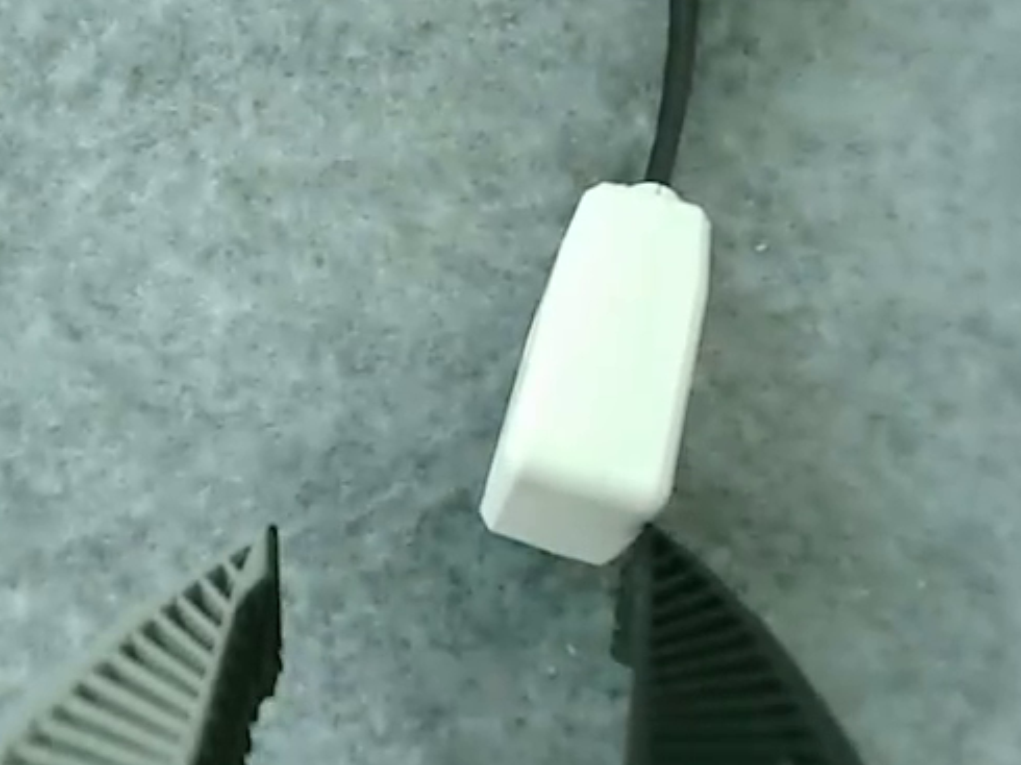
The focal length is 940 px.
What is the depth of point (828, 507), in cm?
15.7
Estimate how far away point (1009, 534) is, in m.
0.157
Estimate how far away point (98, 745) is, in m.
0.087
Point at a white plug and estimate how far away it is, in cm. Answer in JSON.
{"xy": [582, 474], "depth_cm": 12.1}
